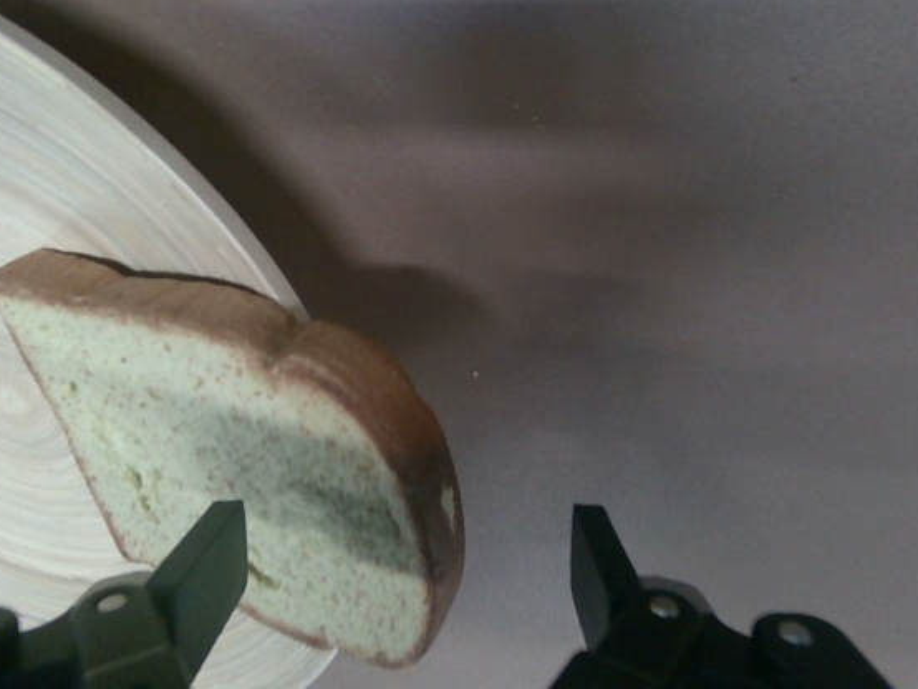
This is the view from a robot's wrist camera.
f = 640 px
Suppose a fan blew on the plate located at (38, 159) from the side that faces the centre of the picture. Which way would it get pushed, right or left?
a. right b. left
b
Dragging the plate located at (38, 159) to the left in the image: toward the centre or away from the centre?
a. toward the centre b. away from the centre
b
